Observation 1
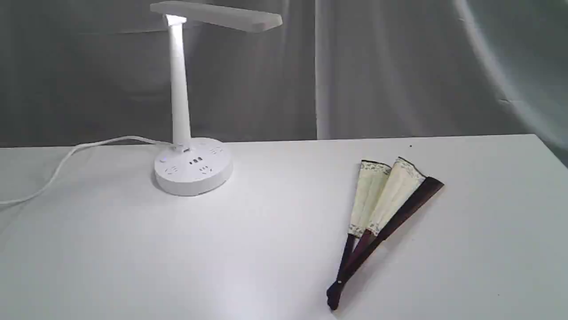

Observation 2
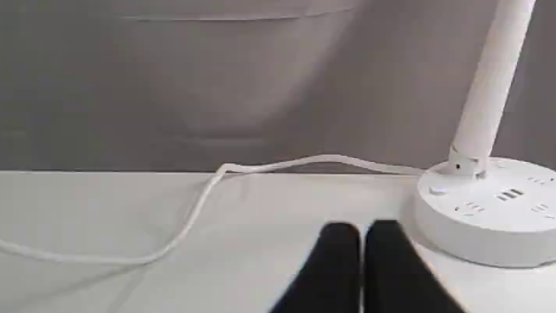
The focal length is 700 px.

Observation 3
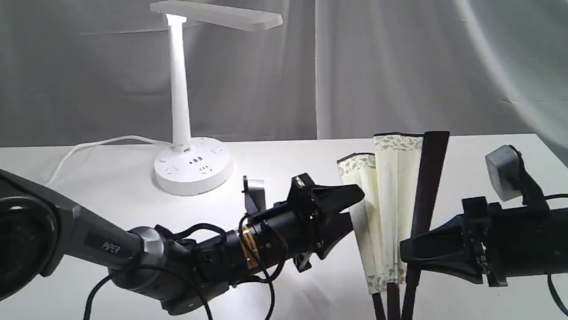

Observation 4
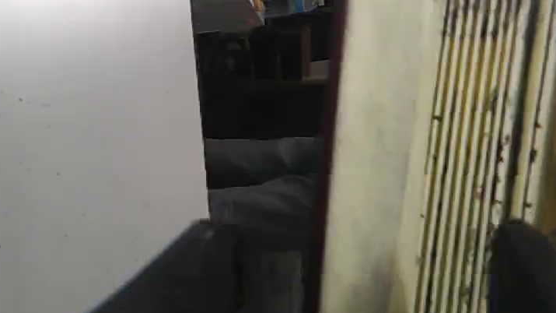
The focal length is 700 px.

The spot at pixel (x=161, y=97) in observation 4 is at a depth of 45.7 cm.
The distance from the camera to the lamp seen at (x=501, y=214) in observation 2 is 55.2 cm.
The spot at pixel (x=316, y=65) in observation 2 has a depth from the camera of 140.7 cm.
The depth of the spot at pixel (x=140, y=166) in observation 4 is 39.8 cm.
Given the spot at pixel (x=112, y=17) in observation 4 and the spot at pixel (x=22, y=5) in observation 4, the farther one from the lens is the spot at pixel (x=112, y=17) in observation 4.
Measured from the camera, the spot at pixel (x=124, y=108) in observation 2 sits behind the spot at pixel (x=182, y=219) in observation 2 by 87.0 cm.
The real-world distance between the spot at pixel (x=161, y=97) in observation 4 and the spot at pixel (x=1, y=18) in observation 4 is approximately 20.2 cm.
